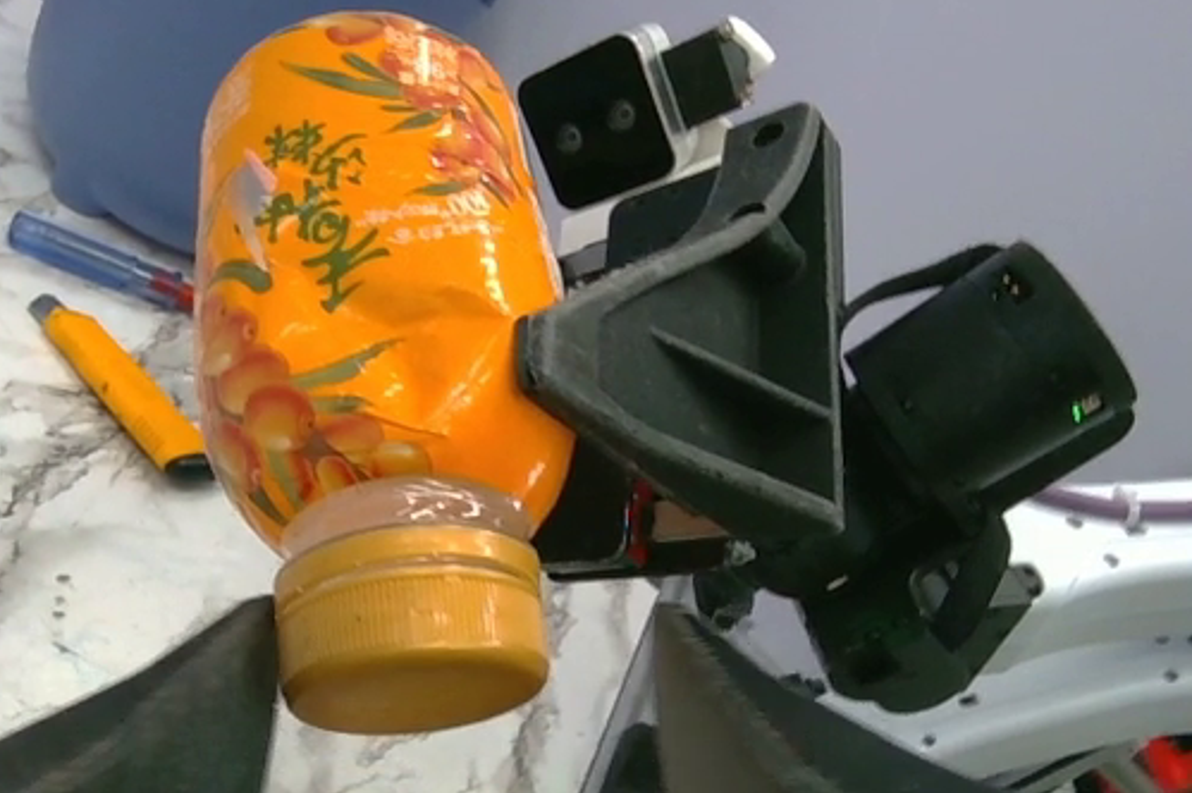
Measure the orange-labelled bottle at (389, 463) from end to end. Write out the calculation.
Actual size ≈ 12.1 cm
Edges: (355, 12), (410, 731)
Apparent size = √((410 - 355)² + (731 - 12)²) = 721 px
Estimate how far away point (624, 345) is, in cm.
15.7
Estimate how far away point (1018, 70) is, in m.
0.560
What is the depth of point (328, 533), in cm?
13.2
